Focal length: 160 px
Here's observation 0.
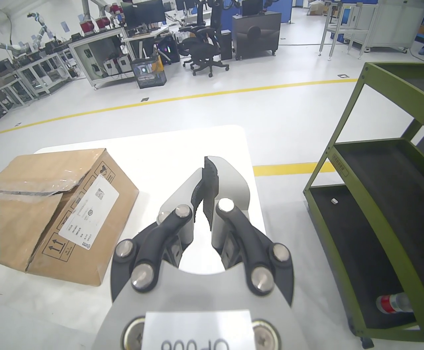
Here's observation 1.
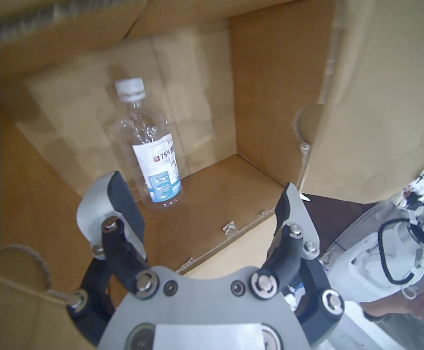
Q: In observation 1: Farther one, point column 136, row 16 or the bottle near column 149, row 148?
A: bottle near column 149, row 148
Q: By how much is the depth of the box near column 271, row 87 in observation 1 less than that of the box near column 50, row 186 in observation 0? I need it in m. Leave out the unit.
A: 0.08
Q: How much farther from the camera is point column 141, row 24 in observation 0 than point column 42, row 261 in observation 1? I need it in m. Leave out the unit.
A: 2.42
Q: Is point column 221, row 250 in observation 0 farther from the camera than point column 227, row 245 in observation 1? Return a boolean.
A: false
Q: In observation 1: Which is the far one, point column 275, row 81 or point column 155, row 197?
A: point column 155, row 197
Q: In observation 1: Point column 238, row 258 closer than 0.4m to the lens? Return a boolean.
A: true
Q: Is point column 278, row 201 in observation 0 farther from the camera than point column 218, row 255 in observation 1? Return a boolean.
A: true
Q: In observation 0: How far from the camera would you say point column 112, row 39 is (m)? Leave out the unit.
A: 2.80
